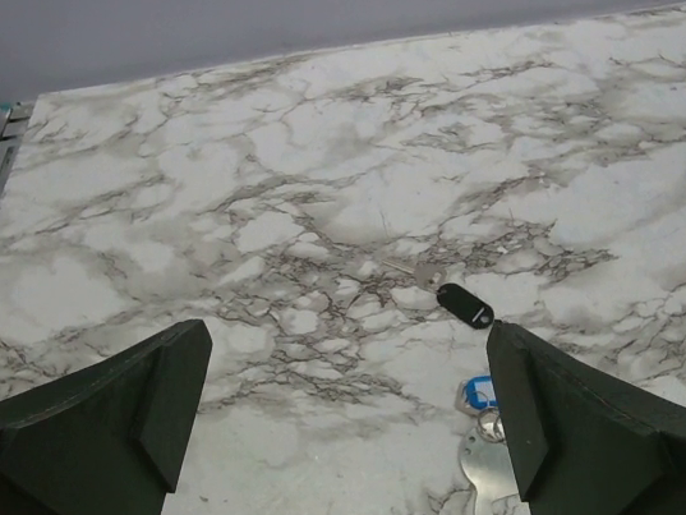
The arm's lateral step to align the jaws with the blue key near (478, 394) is 3.2 in to the right.
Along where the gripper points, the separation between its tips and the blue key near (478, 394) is 3.0 in.
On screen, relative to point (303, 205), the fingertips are lower.
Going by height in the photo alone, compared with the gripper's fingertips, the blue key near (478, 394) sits lower.
